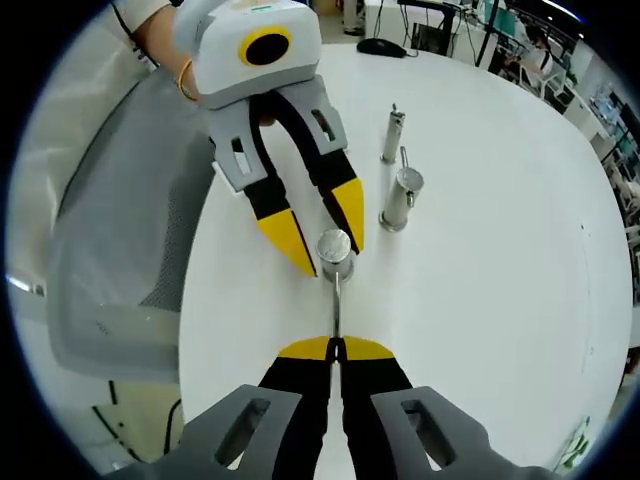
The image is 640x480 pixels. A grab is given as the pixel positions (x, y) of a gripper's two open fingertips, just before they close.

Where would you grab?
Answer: [[373, 132], [406, 130]]

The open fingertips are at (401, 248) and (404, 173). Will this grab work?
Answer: Yes

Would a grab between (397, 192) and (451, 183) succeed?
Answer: No

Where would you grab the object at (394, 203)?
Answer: [[367, 217], [430, 188]]

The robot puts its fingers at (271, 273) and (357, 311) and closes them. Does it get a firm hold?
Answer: No

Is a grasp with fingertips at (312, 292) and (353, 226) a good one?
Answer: Yes

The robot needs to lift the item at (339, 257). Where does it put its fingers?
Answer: [[308, 249], [361, 279]]

